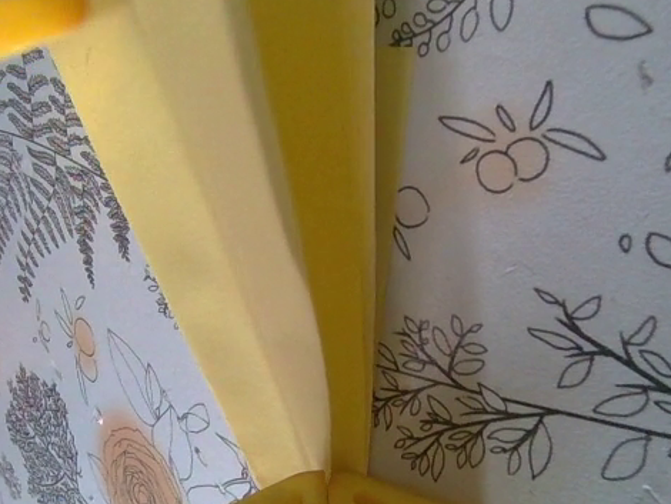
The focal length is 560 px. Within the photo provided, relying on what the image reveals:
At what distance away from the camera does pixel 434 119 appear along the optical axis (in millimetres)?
72

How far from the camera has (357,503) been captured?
7.7cm

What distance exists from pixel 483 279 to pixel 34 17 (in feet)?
0.261

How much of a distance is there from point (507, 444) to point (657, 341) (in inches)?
0.91

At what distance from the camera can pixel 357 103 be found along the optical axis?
0.248 ft

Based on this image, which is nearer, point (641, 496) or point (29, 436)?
point (641, 496)

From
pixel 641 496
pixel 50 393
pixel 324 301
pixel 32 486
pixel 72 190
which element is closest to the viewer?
pixel 641 496

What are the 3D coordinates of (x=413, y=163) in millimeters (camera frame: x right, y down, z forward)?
(10, -12, 74)

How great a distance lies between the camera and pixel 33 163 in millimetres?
147

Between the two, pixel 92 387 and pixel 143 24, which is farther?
pixel 92 387

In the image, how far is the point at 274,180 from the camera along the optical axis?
0.273 feet

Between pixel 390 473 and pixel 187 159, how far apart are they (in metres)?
0.063

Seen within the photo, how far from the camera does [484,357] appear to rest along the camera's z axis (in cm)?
7.2

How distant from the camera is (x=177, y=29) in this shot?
0.089 metres

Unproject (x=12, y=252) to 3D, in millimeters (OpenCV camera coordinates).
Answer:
(-98, 0, 165)

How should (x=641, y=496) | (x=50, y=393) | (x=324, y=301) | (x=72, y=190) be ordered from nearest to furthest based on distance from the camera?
(x=641, y=496)
(x=324, y=301)
(x=72, y=190)
(x=50, y=393)

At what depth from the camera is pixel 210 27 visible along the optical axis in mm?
84

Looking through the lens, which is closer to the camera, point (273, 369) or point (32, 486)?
point (273, 369)

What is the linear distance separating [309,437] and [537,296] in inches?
1.80

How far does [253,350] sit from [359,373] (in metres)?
0.024

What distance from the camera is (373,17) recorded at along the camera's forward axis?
0.240 ft

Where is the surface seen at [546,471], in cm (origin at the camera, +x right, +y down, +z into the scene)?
(2.6, 2.8, 6.9)
